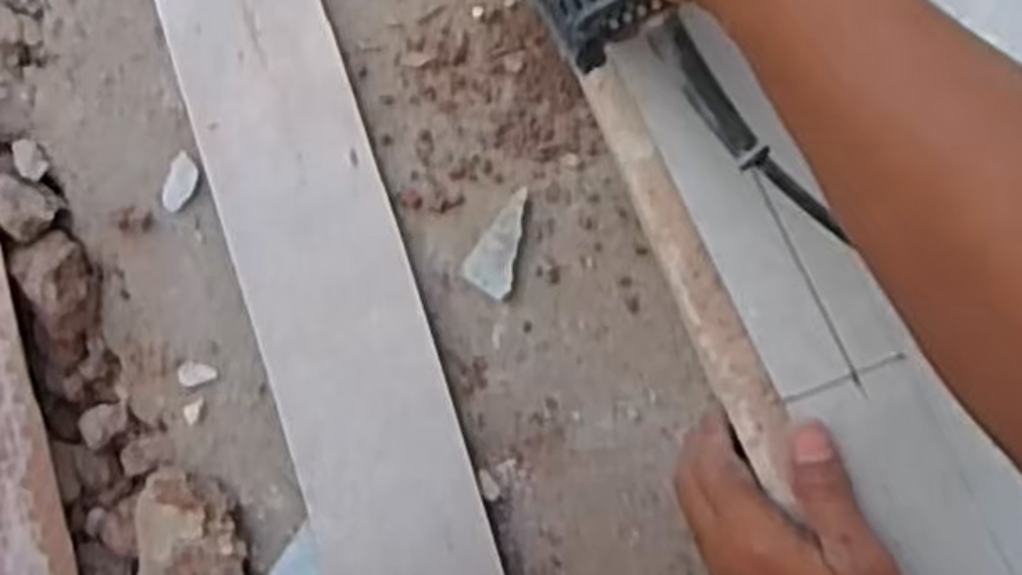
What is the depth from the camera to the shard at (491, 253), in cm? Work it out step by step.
Edges: (520, 187), (496, 303)
Actual size across the line of sight ≈ 6.5 cm
Size in pixels = sqrt((520 - 496)^2 + (303 - 187)^2) = 118 px
Focal length ≈ 1120 px
Distance from the camera = focal length * actual size / size in pixels = 1120 * 6.5 / 118 = 61.7 cm
